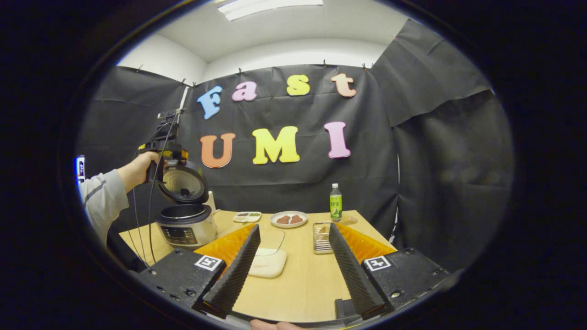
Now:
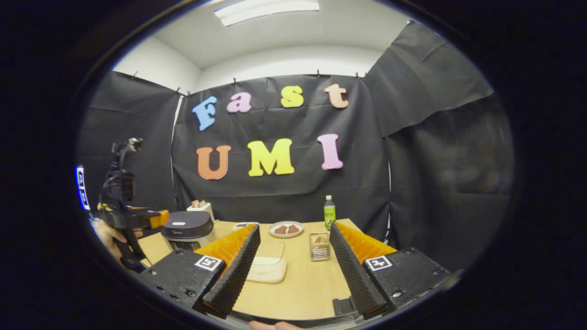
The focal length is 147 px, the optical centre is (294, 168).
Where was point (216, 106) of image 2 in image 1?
[221, 95]
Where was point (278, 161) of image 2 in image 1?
[283, 148]
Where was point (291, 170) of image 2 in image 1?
[297, 158]
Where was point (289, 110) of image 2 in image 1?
[295, 98]
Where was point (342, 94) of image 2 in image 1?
[349, 83]
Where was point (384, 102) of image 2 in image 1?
[391, 92]
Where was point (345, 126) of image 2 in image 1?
[352, 114]
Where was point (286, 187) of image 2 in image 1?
[291, 176]
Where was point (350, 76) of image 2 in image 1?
[357, 67]
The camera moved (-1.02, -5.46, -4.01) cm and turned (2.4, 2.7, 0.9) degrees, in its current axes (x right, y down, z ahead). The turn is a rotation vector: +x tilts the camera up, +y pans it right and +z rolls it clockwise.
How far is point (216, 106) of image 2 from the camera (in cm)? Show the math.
In image 1: (221, 95)
Lens distortion: too large to triangulate
Estimated depth ≈ 115.4 cm
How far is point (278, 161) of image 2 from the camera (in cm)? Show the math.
In image 1: (283, 148)
Lens distortion: small
With the camera's turn undone = (283, 148) rotated by (-2.4, -2.7, -0.9) degrees = (276, 154)
Disparity in y = 154 - 161 = -7 px, too small to triangulate
Estimated depth ≈ 113.1 cm
